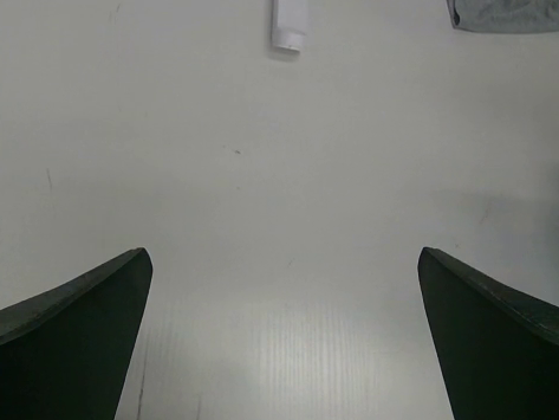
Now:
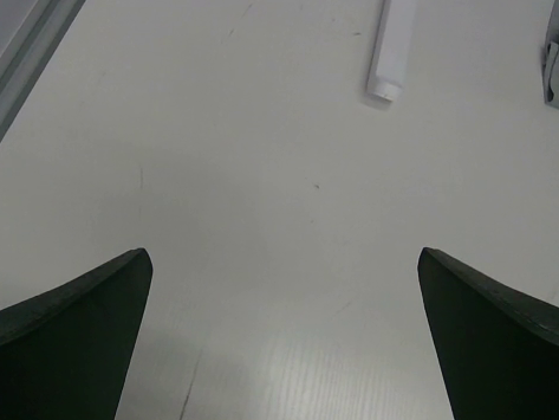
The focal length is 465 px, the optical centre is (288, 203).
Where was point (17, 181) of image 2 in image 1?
out of view
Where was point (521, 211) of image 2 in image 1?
[445, 138]
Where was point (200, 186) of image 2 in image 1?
[115, 174]
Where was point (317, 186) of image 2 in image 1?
[237, 151]
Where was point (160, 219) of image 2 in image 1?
[78, 217]
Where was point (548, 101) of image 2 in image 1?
[456, 24]
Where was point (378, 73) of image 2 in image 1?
[280, 25]
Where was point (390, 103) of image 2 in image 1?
[297, 53]
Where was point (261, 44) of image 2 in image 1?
[153, 14]
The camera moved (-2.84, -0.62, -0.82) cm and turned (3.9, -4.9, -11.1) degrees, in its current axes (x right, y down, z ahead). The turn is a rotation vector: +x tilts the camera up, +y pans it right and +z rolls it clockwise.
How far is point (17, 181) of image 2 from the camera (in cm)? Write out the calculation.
Match in image 1: out of view, so can't triangulate
Depth ≈ 37.0 cm
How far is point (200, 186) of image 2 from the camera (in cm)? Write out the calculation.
Match in image 1: (115, 174)
Lens distortion: small
With the camera's turn undone = (115, 174) rotated by (-3.9, 4.9, 11.1) degrees = (165, 178)
Parallax in x = 165 - 200 = -35 px
Pixels from centre = 165 - 288 = -123 px
Depth = (focal length * move right - pixels from centre * move ahead) / parallax = (465 * (-2.84) - (-123) * (-0.82)) / (-35) = (-1320.6 - 100.86) / (-35) = -1421.46 / (-35) = 40.6 cm
